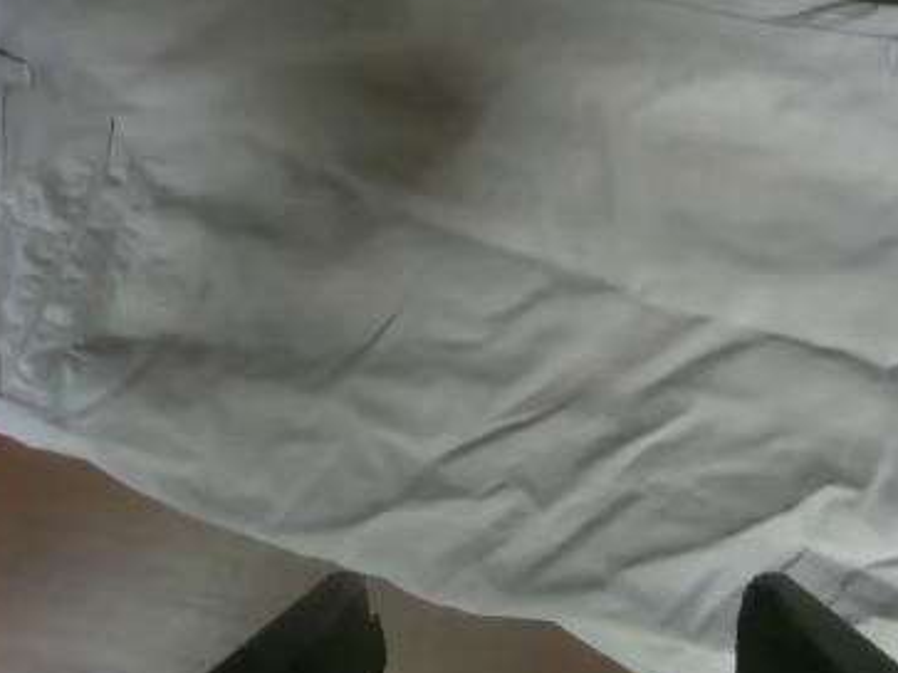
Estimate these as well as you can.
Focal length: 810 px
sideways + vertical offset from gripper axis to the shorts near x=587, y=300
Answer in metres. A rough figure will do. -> It's 0.01 metres right and 0.05 metres down.
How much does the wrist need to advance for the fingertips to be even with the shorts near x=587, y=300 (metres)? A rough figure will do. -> 0.21 metres.
